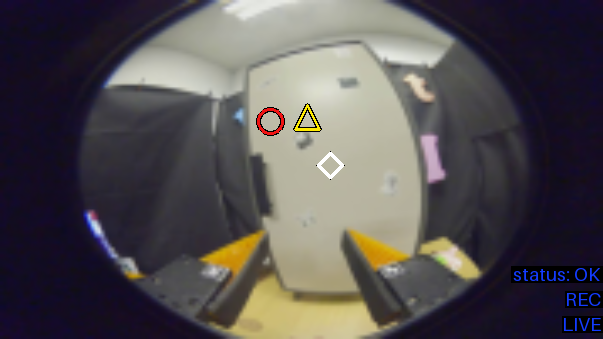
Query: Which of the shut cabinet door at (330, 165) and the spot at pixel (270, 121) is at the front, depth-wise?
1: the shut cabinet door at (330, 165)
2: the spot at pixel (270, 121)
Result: 1
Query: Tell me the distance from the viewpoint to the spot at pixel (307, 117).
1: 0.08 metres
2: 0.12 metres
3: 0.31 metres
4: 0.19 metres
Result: 3
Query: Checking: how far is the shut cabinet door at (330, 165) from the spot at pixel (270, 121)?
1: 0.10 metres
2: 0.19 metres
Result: 2
